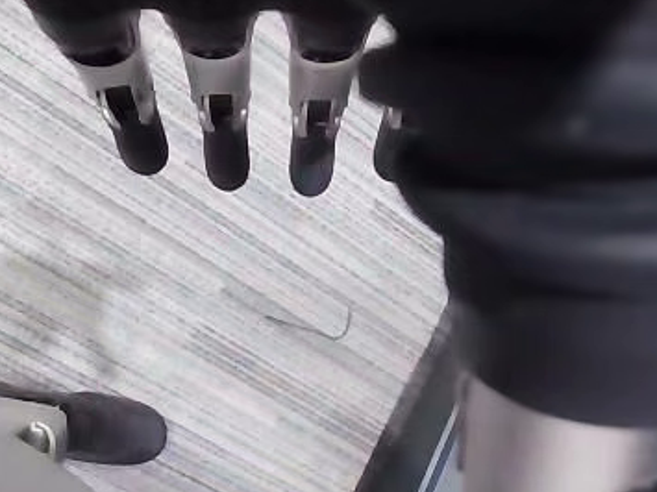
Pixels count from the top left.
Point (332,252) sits 67.8 centimeters from the camera.
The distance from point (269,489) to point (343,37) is 56.4 centimeters.
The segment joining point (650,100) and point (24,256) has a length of 59.8 centimeters.
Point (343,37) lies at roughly 12.0 centimeters from the camera.
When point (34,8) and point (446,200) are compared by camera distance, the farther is point (34,8).
